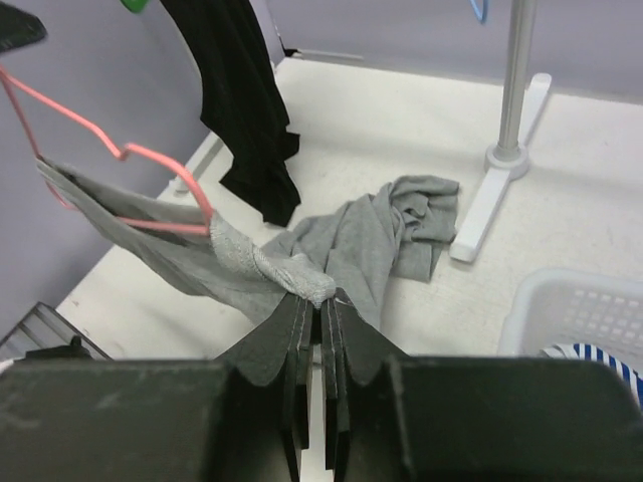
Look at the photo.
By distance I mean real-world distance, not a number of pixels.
the spot at pixel [630, 324] ↔ the spot at pixel [545, 271] distance: 3 inches
the spot at pixel [111, 334] ↔ the spot at pixel [386, 159] distance: 20 inches
the spot at pixel [493, 176] ↔ the spot at pixel [23, 186] distance: 27 inches
the spot at pixel [386, 159] depth from viewpoint: 26 inches
the spot at pixel [23, 186] z-depth: 23 inches
